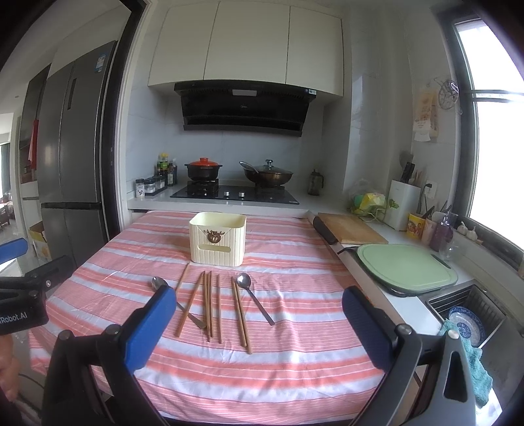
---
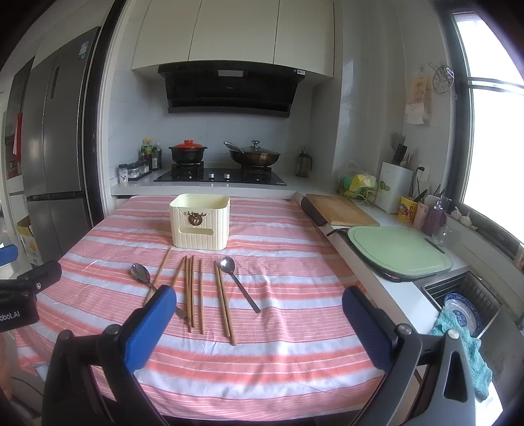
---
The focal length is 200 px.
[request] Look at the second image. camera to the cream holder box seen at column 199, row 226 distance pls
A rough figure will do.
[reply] 51 centimeters.
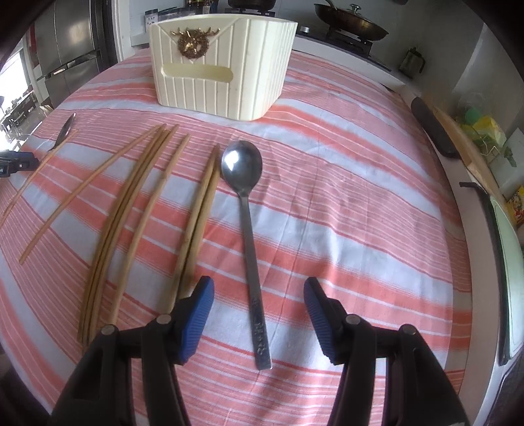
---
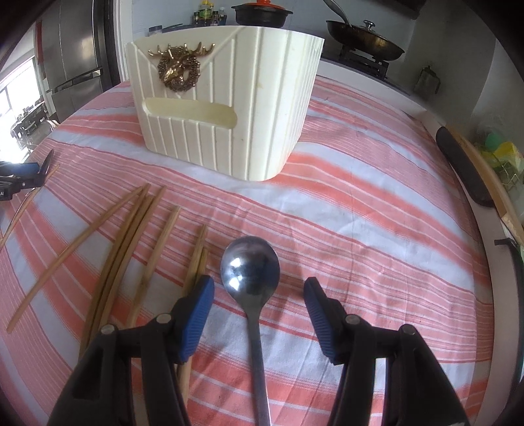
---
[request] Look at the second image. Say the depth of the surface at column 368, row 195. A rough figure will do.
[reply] 91 centimeters.
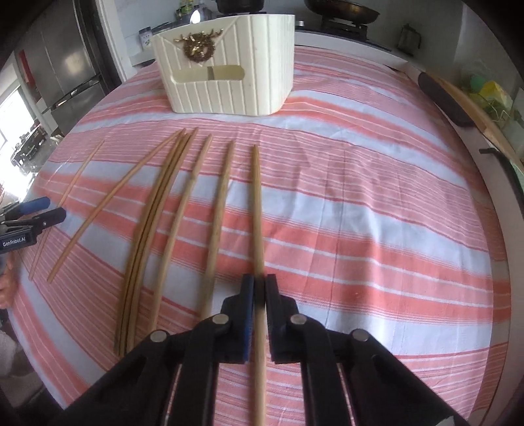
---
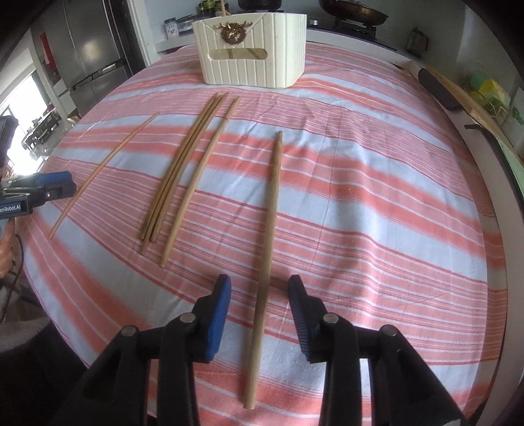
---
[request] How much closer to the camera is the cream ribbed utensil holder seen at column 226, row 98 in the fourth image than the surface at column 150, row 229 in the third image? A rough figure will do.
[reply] 3 centimeters.
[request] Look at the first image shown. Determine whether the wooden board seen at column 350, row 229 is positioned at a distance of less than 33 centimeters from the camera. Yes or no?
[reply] No.
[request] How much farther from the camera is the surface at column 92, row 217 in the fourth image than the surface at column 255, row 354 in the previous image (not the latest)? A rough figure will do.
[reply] 3 centimeters.
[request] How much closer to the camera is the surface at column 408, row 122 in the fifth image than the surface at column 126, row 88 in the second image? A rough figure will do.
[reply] 58 centimeters.
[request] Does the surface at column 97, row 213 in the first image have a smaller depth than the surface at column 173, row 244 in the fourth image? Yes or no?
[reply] No.
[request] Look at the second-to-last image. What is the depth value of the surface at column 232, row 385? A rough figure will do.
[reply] 9 centimeters.
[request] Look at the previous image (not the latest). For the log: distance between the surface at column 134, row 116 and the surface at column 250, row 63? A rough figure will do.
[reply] 21 centimeters.
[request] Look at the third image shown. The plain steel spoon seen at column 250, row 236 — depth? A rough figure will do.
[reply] 15 centimeters.
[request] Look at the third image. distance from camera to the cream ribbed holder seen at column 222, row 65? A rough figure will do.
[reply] 15 centimeters.
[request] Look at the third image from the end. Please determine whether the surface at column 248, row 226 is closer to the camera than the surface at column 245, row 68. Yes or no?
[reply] No.
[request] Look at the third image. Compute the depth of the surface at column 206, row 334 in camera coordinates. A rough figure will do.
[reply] 11 centimeters.
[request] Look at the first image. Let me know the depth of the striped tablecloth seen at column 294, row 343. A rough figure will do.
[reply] 33 centimeters.
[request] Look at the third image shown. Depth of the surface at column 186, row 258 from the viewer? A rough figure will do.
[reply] 13 centimeters.
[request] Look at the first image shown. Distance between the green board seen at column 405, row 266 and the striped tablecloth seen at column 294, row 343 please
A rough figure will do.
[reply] 42 centimeters.
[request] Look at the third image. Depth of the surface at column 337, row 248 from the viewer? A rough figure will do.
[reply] 15 centimeters.
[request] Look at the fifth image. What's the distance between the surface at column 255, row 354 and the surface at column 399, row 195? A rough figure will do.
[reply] 17 centimeters.
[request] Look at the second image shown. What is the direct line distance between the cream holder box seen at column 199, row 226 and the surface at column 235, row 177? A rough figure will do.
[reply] 70 centimeters.
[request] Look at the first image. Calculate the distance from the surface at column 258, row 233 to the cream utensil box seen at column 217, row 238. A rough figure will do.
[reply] 29 centimeters.
